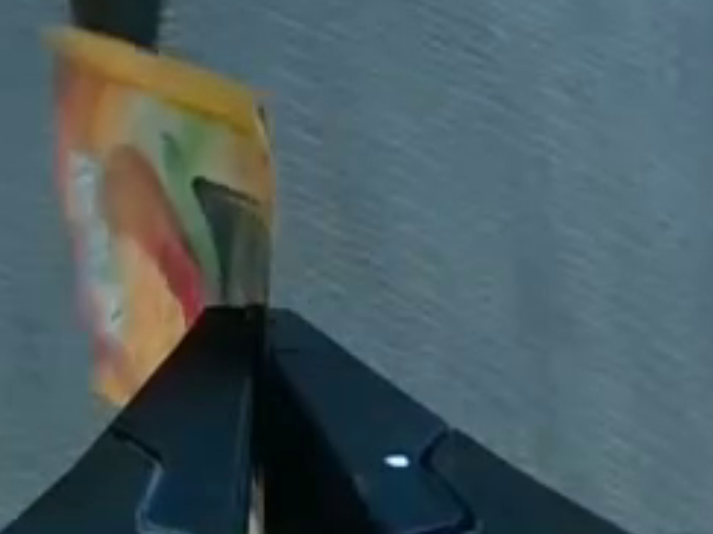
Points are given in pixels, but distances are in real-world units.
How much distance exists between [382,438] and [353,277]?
0.272m

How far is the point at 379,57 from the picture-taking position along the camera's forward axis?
1.146 feet

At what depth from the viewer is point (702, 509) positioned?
0.384m

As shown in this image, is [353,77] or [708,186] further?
[708,186]

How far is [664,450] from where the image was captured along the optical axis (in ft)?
1.247

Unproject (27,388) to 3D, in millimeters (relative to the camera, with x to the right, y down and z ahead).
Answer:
(-113, 42, 319)

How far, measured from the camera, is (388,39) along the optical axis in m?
0.350

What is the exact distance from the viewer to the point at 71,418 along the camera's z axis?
12.72 inches

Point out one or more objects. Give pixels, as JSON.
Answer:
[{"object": "orange-yellow tea packet", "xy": [136, 218]}]

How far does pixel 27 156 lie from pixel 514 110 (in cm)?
17.7

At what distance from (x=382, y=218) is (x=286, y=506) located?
263 millimetres

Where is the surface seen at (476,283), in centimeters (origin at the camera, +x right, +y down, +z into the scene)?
(4.1, 0.5, 36.0)

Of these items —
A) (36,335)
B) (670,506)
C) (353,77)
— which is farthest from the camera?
(670,506)

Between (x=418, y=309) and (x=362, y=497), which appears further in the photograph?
(x=418, y=309)

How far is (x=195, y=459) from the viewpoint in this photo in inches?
2.76

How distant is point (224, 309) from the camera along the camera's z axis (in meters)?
0.105

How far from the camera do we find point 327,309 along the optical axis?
1.135ft

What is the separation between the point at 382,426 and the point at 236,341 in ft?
0.073
